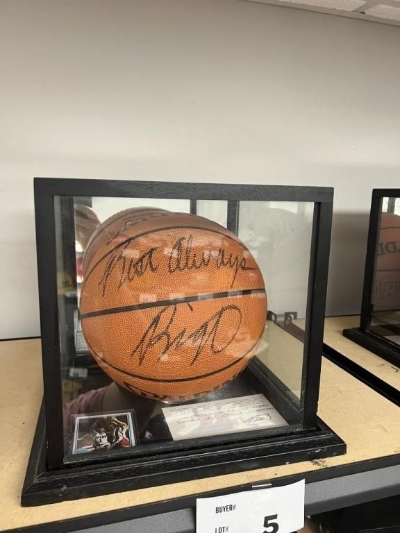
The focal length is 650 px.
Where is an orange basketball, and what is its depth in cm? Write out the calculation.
Pixel: (171, 305)
Endpoints: (98, 236), (242, 369)
Apparent span = sqrt((242 - 98)^2 + (369 - 236)^2) = 196 px
Physical span: about 21.6 cm
Distance from the camera = focal length * physical span / apparent span = 650 * 21.6 / 196 = 71.6 cm
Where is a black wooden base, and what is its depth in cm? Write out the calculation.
Pixel: (166, 465)
Endpoints: (24, 484), (344, 443)
Apparent span = sqrt((344 - 24)^2 + (484 - 443)^2) = 323 px
Physical span: about 34.5 cm
Distance from the camera = focal length * physical span / apparent span = 650 * 34.5 / 323 = 69.4 cm
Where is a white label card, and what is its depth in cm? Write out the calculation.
Pixel: (222, 416)
Endpoints: (167, 422), (278, 412)
Apparent span = sqrt((278 - 167)^2 + (422 - 412)^2) = 111 px
Physical span: about 13.4 cm
Distance from the camera = focal length * physical span / apparent span = 650 * 13.4 / 111 = 78.5 cm
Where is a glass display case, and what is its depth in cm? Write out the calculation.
Pixel: (178, 331)
Endpoints: (89, 495), (253, 187)
Apparent span = sqrt((253 - 89)^2 + (495 - 187)^2) = 349 px
Physical span: about 39.0 cm
Distance from the camera = focal length * physical span / apparent span = 650 * 39.0 / 349 = 72.6 cm
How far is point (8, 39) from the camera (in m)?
0.995
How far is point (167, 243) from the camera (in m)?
0.703
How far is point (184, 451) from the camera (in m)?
0.718
